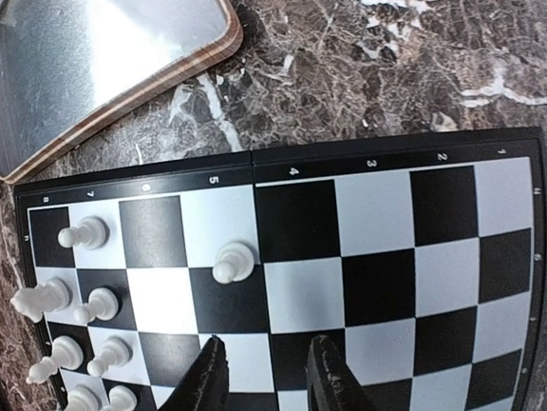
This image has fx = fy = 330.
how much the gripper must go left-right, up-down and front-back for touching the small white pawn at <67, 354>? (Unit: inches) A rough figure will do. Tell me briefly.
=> The fingertips need to go 4 inches left, 2 inches down and 1 inch forward.
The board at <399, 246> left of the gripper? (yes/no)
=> No.
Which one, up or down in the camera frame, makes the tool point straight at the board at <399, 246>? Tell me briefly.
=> It's up.
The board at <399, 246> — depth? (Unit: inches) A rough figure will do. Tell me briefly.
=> About 5 inches from the camera.
